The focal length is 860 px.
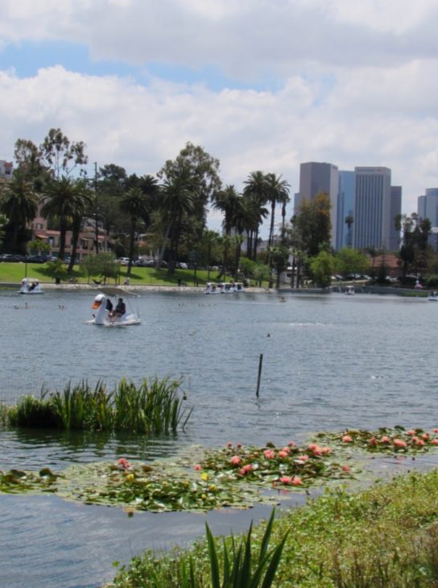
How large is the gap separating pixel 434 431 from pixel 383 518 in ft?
39.1

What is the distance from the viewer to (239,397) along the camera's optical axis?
109 feet

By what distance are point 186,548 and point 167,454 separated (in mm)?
8642

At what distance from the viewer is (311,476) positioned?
728 inches

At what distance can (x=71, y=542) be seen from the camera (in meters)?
13.7

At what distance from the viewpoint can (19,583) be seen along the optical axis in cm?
1188

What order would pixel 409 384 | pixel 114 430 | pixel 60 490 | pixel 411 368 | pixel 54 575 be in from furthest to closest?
pixel 411 368, pixel 409 384, pixel 114 430, pixel 60 490, pixel 54 575

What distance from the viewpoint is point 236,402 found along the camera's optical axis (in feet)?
105

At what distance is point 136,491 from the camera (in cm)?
1635

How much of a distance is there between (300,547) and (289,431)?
14113 millimetres

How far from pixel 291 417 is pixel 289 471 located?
10.2 metres

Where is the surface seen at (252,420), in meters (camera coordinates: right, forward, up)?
(1.08, 27.83, -4.09)

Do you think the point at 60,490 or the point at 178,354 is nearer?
the point at 60,490

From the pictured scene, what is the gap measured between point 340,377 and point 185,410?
15.2 metres

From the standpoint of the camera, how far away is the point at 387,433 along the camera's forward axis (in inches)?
975

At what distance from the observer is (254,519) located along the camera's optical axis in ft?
49.1

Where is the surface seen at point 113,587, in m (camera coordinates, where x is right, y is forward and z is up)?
(-1.34, 10.88, -3.70)

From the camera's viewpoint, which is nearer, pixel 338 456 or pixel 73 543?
pixel 73 543

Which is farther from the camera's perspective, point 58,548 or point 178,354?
point 178,354

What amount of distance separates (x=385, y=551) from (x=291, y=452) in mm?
9235

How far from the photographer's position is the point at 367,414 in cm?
3028

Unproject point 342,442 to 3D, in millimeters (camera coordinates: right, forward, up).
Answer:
(3345, 23367, -4016)

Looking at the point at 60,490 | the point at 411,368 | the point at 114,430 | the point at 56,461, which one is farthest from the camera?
the point at 411,368
